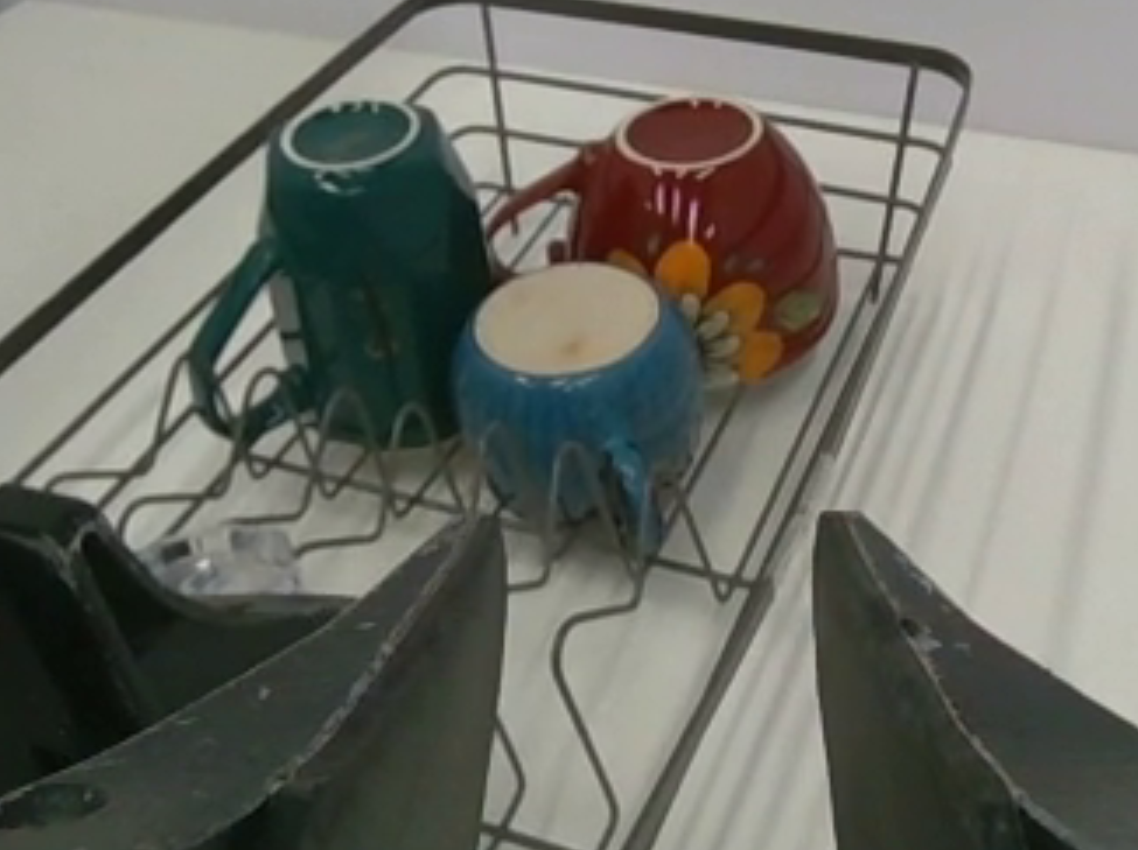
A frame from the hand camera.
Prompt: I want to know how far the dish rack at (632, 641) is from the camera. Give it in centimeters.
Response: 46.3 centimeters

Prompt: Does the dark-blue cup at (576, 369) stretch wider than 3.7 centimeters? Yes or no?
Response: yes

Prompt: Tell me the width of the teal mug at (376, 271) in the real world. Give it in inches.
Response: 3.0 inches

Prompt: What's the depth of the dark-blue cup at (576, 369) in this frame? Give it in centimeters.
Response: 43.8 centimeters

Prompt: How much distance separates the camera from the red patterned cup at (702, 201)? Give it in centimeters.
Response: 49.4 centimeters

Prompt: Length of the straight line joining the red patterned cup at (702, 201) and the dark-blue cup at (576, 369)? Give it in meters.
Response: 0.092 meters

